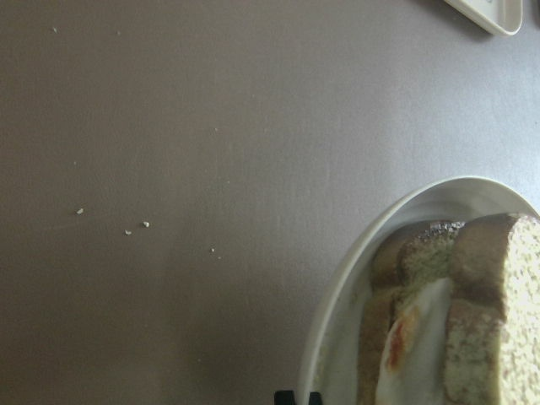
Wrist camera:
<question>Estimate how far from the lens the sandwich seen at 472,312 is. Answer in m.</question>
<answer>0.137 m.</answer>
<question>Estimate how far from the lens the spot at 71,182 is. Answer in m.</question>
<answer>0.165 m.</answer>
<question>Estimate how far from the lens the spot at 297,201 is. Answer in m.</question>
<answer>0.223 m.</answer>
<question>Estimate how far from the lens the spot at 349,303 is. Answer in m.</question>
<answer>0.168 m.</answer>
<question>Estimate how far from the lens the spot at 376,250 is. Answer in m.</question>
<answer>0.175 m.</answer>
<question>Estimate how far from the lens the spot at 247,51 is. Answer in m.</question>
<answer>0.217 m.</answer>
